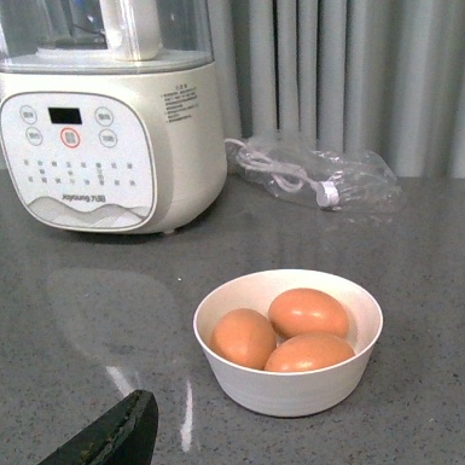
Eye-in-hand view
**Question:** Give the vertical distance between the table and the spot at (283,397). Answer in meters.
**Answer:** Measured up from the table, the spot at (283,397) is at 0.025 meters.

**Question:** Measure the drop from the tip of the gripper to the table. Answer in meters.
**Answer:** The tool tip's height over the table is 0.144 meters.

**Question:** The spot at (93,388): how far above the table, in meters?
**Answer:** Relative to the table, the height of the spot at (93,388) is 0.000 meters.

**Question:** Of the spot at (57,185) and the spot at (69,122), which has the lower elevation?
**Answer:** The one that's lower is the spot at (57,185).

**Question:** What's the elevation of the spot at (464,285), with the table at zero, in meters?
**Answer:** Relative to the table, the height of the spot at (464,285) is 0.000 meters.

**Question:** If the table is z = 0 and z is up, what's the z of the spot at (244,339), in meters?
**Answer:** Relative to the table, the height of the spot at (244,339) is 0.041 meters.

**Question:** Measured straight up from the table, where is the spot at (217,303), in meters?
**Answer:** Measured up from the table, the spot at (217,303) is at 0.045 meters.

